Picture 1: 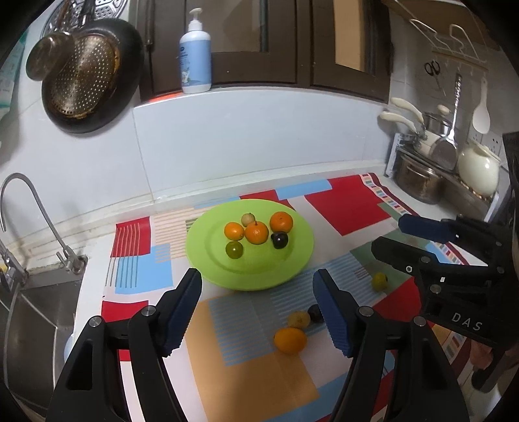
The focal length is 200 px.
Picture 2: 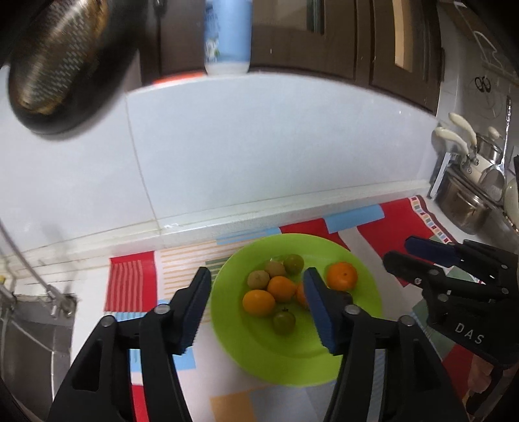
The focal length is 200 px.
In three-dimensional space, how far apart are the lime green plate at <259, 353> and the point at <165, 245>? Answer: 209 mm.
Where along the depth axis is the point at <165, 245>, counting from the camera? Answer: 285 mm.
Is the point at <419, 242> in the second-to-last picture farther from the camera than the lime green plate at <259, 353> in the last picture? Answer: Yes.
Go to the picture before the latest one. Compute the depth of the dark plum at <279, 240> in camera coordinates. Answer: 321 mm.
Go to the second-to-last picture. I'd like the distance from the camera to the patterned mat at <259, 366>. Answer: 187 mm.
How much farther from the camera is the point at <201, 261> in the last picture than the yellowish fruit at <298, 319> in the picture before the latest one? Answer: 71 mm.
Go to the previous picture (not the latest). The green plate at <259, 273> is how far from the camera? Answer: 291 mm.
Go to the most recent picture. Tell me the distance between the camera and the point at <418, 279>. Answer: 93 mm.
